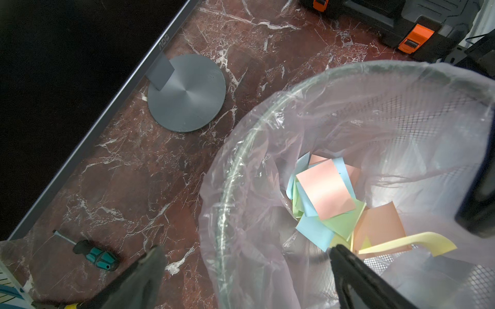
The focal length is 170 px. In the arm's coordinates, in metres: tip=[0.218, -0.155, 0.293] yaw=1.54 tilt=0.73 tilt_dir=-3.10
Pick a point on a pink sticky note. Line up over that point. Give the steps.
Pink sticky note: at (325, 191)
Going straight down, the gripper lands at: (255, 214)
Gap right in the image ≈ 0.108 m
Gap up in the image ≈ 0.039 m
Image right, in the arm's axes = (cos(yaw), sin(yaw)) = (cos(1.54), sin(1.54)) = (0.031, 1.000)
Image up, in the arm's axes = (-sin(yaw), cos(yaw)) = (-1.000, 0.031)
Move = gap right × image right + gap up × image up = 0.108 × (0.031, 1.000) + 0.039 × (-1.000, 0.031) = (-0.036, 0.109) m
New position = tip + move = (0.218, -0.155) + (-0.036, 0.109) = (0.182, -0.046) m
Length of the move = √((-0.036)² + 0.109²) = 0.115 m
Lined up to begin with (within 0.02 m)? 0.115 ≥ 0.02, so no
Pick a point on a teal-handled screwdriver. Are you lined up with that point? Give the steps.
Teal-handled screwdriver: at (96, 256)
Going straight down, the gripper lands at: (255, 214)
Gap right in the image ≈ -0.323 m
Gap up in the image ≈ -0.076 m
Image right, in the arm's axes = (cos(yaw), sin(yaw)) = (cos(1.54), sin(1.54)) = (0.031, 1.000)
Image up, in the arm's axes = (-sin(yaw), cos(yaw)) = (-1.000, 0.031)
Move = gap right × image right + gap up × image up = -0.323 × (0.031, 1.000) + (-0.076) × (-1.000, 0.031) = (0.066, -0.325) m
New position = tip + move = (0.218, -0.155) + (0.066, -0.325) = (0.284, -0.480) m
Length of the move = √(0.066² + (-0.325)²) = 0.332 m
Lined up (within 0.02 m)? 0.332 ≥ 0.02, so no
